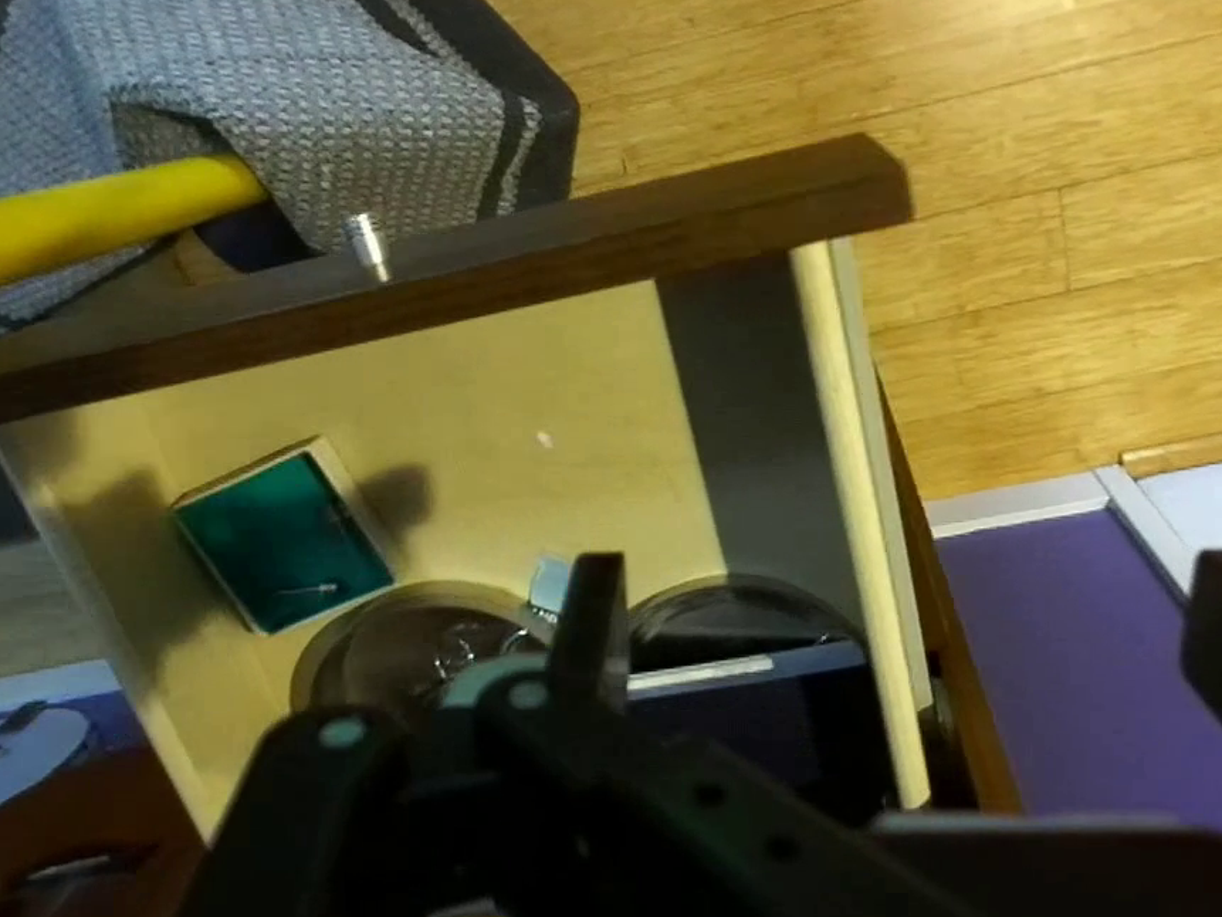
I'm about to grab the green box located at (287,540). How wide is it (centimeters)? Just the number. 7.0
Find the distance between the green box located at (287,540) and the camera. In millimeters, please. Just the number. 453
